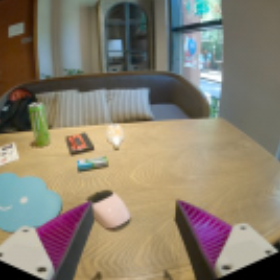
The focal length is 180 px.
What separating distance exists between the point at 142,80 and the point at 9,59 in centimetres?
257.3

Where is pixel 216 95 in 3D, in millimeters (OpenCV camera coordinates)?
(797, -458, 1744)

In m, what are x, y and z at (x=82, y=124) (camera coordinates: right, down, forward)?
(-0.413, -0.112, 1.272)

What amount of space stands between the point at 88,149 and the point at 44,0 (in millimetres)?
3123

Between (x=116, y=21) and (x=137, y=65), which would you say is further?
(x=137, y=65)

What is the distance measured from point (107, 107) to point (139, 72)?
1.696 ft

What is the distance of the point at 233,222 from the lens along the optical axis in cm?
31.0

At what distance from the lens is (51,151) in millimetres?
559

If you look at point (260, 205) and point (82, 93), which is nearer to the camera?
point (260, 205)

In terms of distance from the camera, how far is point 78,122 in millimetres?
1271

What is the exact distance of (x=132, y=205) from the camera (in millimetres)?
368

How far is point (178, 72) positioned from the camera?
94.00 inches

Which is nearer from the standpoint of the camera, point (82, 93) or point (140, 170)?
point (140, 170)

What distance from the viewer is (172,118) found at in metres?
1.347

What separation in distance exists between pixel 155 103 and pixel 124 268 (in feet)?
4.968

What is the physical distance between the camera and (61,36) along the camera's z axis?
2405 millimetres

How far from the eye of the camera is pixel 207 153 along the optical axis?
55.4 centimetres
